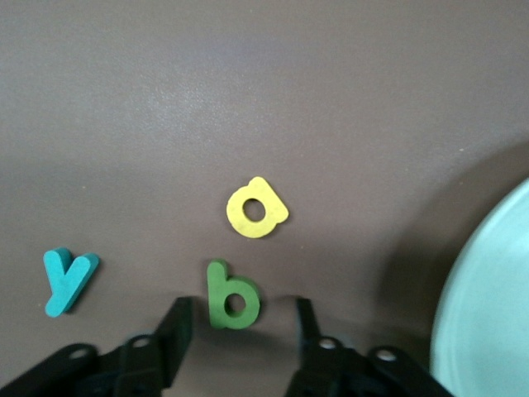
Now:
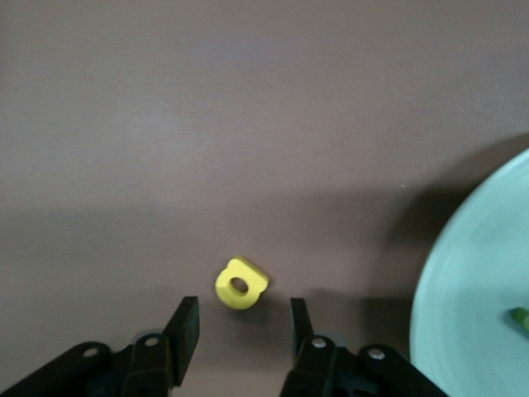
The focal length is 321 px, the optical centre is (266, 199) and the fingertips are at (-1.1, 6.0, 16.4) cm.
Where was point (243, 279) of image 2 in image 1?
[261, 203]
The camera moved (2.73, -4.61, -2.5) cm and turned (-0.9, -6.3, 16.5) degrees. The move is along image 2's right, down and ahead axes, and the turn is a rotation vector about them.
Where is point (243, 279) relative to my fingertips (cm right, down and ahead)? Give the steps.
Match in image 1: (261, 203)
Lens distortion: small
Corrected for the turn = (261, 203) rotated by (0.9, 6.3, -16.5) degrees = (297, 194)
Disparity in y = 194 - 279 = -85 px
Pixels from centre = 194 - 199 = -5 px
Depth = (focal length * move down - pixels from centre * move ahead) / disparity = (321 * (-4.61) - (-5) * (-2.5)) / (-85) = (-1479.81 - 12.5) / (-85) = -1492.31 / (-85) = 17.6 cm
Right of the camera = (x - centre x) * depth / focal length = (243 - 266) * 17.6 / 321 = -1.3 cm
Down from the camera = (y - centre y) * depth / focal length = (279 - 199) * 17.6 / 321 = 4.4 cm
From the fingertips = (right, down, depth) - fingertips = (-1.3, 4.4, 17.6) - (-1.1, 6.0, 16.4) = (-0.2, -1.6, 1.2) cm
Between the fingers? maybe
